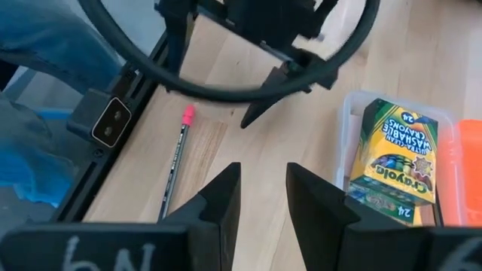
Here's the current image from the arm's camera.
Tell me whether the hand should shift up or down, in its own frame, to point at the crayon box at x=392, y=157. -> down
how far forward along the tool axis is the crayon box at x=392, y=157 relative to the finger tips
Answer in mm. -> 126 mm
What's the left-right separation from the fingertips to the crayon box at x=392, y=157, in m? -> right 0.143 m
